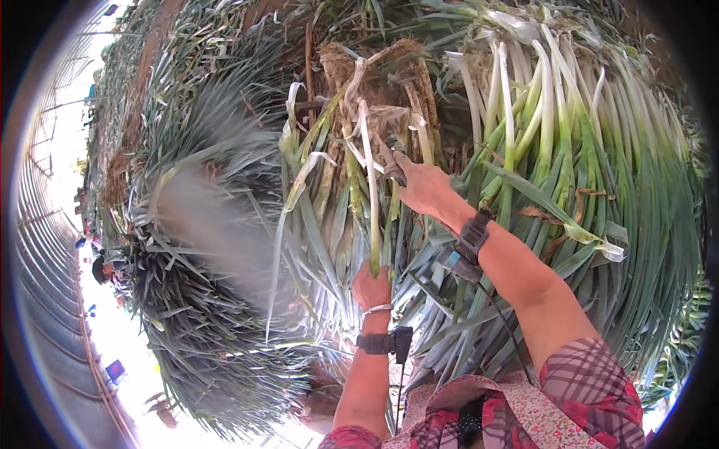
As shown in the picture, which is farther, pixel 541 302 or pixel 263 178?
pixel 263 178

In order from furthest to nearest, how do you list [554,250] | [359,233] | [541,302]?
[359,233] > [554,250] > [541,302]

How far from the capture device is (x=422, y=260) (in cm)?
52.5

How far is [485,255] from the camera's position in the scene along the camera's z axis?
27.9cm

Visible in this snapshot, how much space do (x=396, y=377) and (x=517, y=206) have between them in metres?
1.236

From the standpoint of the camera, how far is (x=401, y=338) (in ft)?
1.217

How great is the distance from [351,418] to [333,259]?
0.410 meters

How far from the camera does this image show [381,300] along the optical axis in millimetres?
394

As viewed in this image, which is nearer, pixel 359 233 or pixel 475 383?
pixel 475 383

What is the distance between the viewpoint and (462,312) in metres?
0.401

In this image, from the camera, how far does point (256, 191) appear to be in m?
0.808

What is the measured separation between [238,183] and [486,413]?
0.951m

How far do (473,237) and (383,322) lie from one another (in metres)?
0.212

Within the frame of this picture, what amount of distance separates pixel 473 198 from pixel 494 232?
0.473 ft

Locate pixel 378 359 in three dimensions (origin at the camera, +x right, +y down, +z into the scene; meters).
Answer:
(0.018, 0.216, 0.344)

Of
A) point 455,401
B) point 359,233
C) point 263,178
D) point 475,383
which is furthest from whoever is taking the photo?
point 263,178

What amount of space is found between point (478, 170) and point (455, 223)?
0.525ft

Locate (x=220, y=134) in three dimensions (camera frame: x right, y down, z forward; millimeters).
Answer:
(-554, -363, 684)

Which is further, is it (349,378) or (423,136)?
(423,136)

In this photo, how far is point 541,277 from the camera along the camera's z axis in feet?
0.729

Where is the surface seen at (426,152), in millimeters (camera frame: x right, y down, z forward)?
(139, -188, 514)

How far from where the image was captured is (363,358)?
0.345 m

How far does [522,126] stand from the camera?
0.364 m
